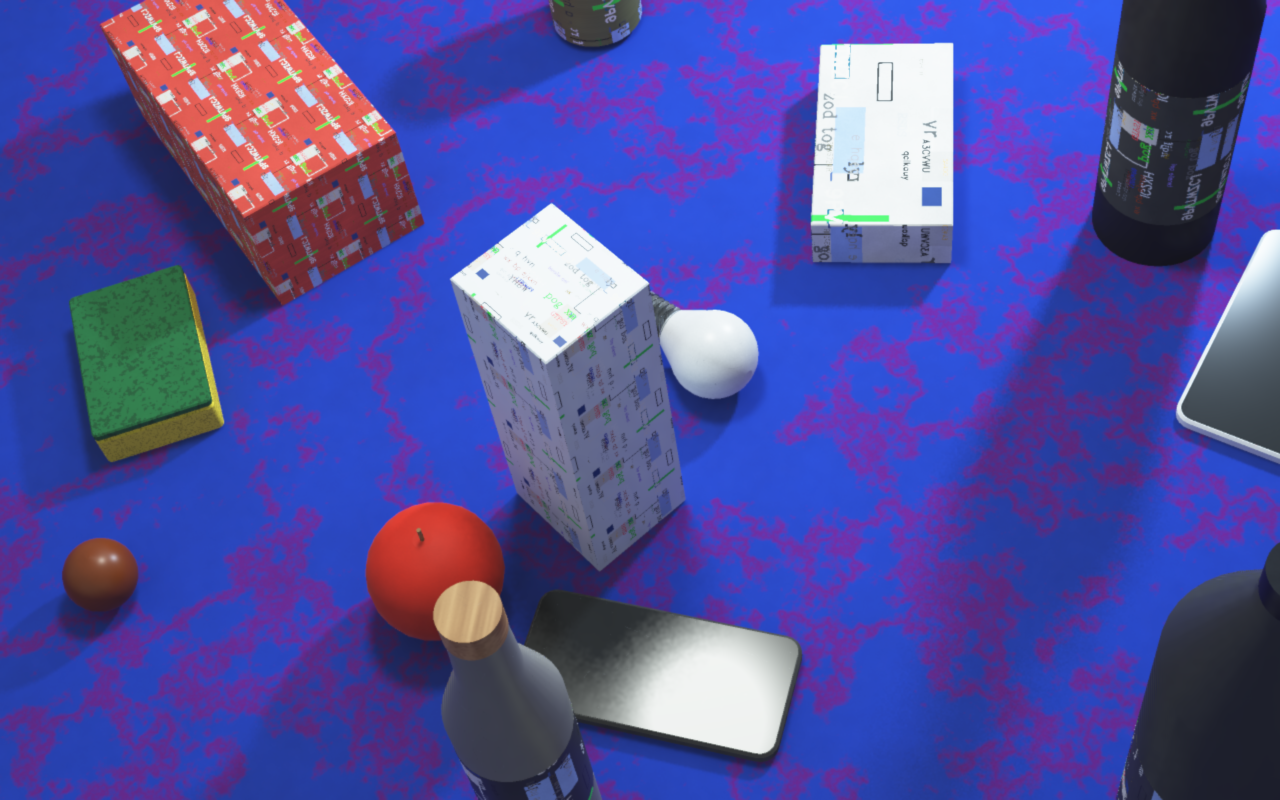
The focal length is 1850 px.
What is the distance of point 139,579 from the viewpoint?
1096 mm

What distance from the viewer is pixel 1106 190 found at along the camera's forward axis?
112.3 centimetres

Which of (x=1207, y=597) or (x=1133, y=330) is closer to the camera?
(x=1207, y=597)

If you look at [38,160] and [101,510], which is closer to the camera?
[101,510]

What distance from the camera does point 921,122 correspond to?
1181 mm

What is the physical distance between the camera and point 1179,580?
1.02 meters

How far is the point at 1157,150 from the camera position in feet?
3.48

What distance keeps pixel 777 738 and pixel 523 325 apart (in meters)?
0.27

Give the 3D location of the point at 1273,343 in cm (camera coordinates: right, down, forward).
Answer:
(37.4, -3.3, 109.4)

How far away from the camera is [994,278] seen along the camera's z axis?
1.15 metres

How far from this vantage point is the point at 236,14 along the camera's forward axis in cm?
122.9

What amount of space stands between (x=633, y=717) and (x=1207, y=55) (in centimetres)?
47.2

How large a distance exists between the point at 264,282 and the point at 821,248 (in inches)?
14.36

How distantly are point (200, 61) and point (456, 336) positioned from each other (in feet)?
0.82

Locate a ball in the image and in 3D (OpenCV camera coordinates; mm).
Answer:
(100, 574), at (-308, 100, 1055)

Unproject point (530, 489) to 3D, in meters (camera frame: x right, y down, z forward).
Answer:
(-0.063, 0.052, 1.071)

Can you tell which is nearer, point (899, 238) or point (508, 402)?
point (508, 402)

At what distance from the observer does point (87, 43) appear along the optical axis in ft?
4.47
